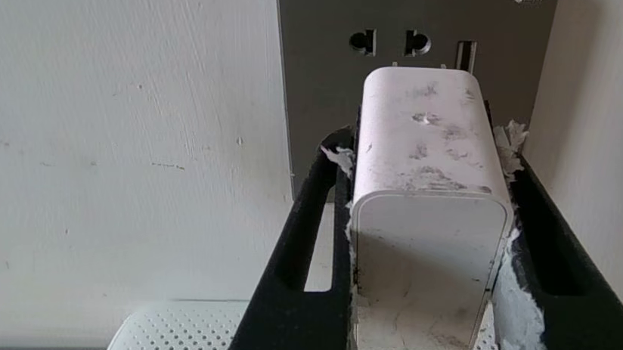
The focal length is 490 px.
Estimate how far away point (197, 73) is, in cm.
17.0
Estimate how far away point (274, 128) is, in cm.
18.0
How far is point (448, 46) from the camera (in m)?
0.158
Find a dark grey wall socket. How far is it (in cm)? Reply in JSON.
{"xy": [367, 17], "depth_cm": 15.3}
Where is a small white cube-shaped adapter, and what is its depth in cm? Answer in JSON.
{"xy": [431, 224], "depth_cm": 8.9}
